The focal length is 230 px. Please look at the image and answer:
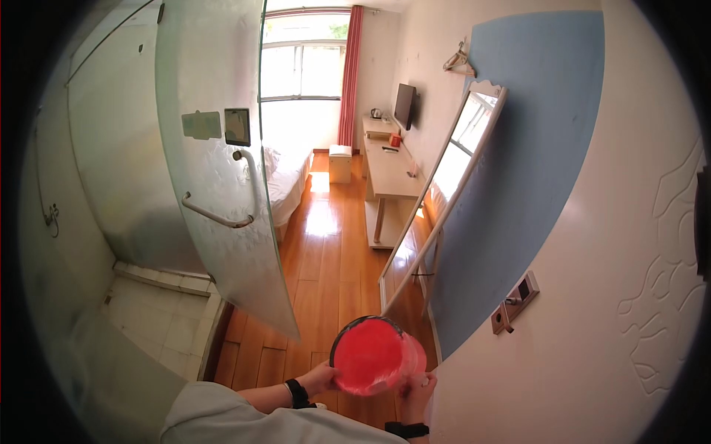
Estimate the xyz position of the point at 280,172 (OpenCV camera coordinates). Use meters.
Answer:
(-0.803, -0.487, 2.021)

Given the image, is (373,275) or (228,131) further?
(373,275)

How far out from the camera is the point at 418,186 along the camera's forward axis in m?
1.826

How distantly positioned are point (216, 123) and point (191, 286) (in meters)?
1.377

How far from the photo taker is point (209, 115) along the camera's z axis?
0.509 meters

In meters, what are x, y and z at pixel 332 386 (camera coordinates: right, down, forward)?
(-0.086, 0.429, 0.484)

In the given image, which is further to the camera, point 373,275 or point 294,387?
point 373,275

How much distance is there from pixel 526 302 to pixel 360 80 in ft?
10.847

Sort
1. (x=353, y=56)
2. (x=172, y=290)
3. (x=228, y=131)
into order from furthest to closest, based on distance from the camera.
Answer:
(x=353, y=56), (x=172, y=290), (x=228, y=131)

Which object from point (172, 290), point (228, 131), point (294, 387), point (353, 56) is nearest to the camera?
point (294, 387)

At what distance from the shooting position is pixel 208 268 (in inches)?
44.02

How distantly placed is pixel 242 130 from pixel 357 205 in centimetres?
203.2

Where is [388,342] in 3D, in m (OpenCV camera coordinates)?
(0.067, 0.331, 0.574)

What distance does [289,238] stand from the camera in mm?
1979

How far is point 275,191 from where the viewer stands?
5.870 feet

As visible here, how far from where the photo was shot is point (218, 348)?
1047 mm

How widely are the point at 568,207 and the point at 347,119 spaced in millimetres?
3130

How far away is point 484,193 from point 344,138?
2603mm

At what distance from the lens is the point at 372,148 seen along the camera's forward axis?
7.682 ft

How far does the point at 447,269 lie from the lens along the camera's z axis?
4.258 ft

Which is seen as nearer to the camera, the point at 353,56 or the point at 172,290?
the point at 172,290

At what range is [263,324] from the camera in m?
1.273

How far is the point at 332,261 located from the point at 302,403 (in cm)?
147.4
